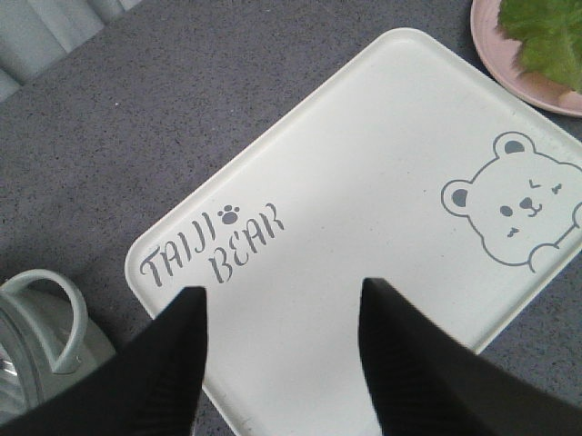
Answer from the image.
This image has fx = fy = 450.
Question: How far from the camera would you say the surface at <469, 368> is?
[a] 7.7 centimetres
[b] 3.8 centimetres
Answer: a

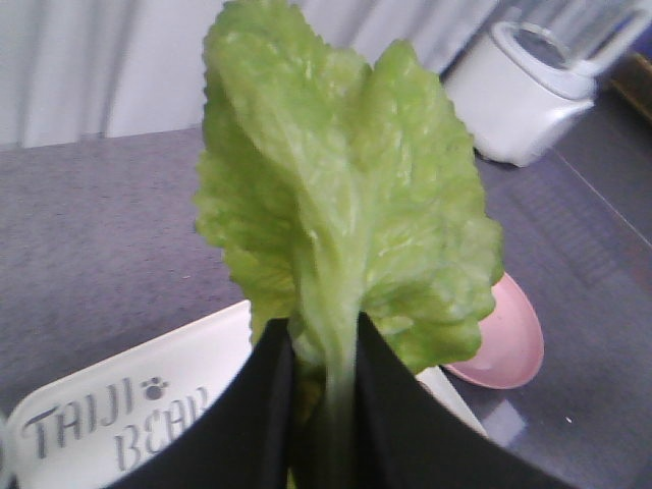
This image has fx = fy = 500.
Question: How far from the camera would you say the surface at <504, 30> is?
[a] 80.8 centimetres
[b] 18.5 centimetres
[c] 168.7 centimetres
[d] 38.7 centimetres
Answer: a

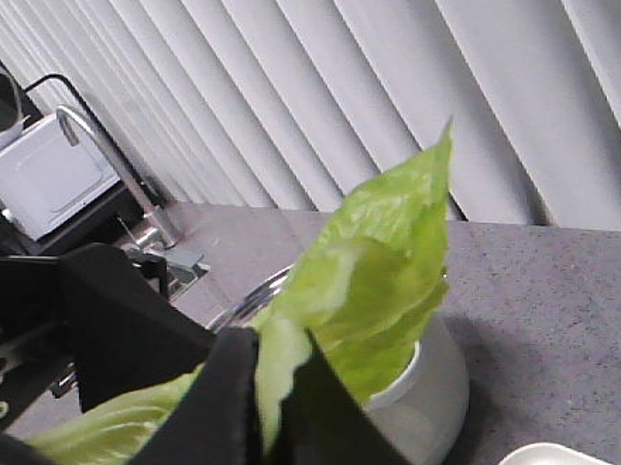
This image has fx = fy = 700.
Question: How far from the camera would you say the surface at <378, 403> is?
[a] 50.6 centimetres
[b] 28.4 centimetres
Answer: a

